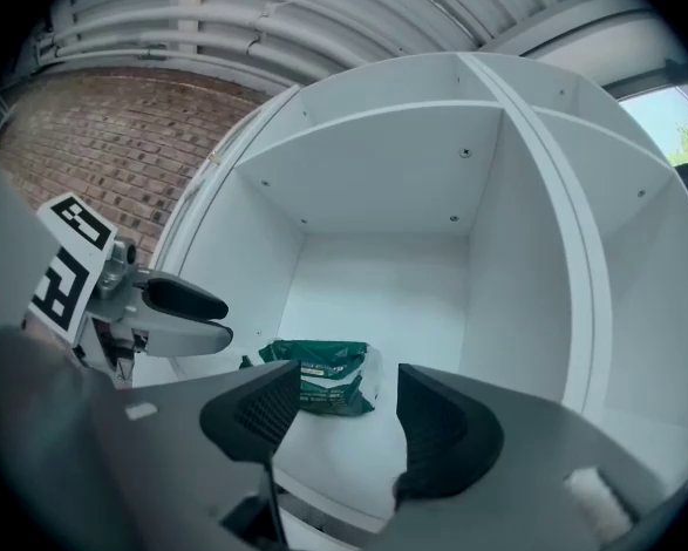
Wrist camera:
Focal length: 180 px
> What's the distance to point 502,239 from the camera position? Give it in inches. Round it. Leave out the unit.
5
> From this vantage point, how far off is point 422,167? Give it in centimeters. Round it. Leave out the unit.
19
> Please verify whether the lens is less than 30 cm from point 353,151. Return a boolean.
true
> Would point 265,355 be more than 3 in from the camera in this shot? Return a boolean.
true
